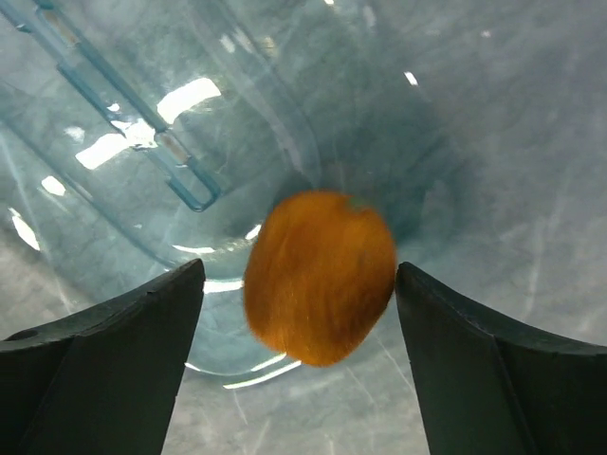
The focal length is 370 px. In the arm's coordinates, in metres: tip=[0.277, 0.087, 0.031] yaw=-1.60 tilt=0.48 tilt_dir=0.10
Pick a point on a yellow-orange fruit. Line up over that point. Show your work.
Yellow-orange fruit: pixel (321, 269)
Where the gripper would land: (297, 271)
Gap right in the picture ≈ 0.011 m
Gap up in the picture ≈ 0.014 m
Picture right, in the arm's axes = (cos(yaw), sin(yaw)) = (cos(-1.60), sin(-1.60)) = (-0.029, -1.000)
Picture up, in the arm's axes = (-sin(yaw), cos(yaw)) = (1.000, -0.029)
Move = gap right · picture right + gap up · picture up = 0.011 · (-0.029, -1.000) + 0.014 · (1.000, -0.029) = (0.014, -0.011) m
Goal = tip + move = (0.277, 0.087) + (0.014, -0.011) = (0.291, 0.076) m
Length of the move = √(0.014² + (-0.011)²) = 0.018 m
Lined up before moving (within 0.02 m)? 0.018 < 0.02, so yes
